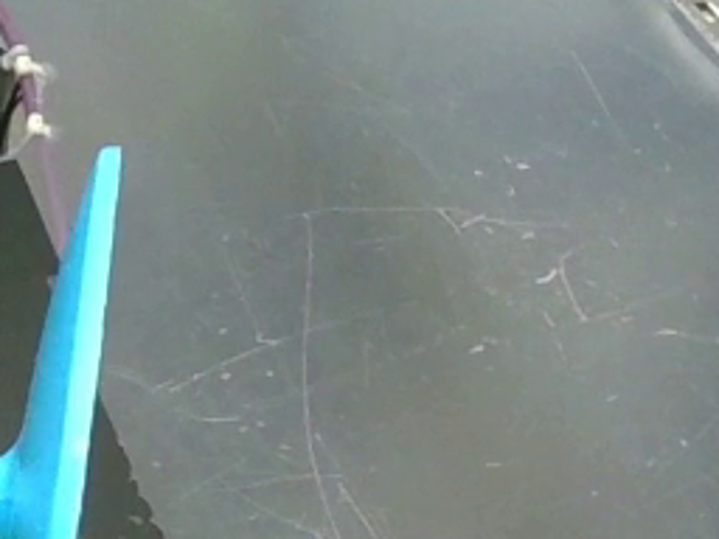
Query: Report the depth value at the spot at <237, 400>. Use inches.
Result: 18.7 in.
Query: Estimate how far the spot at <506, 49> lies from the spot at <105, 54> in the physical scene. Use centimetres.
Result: 20.5 cm.
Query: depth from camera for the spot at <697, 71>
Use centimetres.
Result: 68.9 cm.
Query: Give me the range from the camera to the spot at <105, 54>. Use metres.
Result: 0.574 m.
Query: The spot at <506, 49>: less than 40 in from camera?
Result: Yes.
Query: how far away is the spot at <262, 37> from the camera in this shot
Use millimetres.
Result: 611 mm.
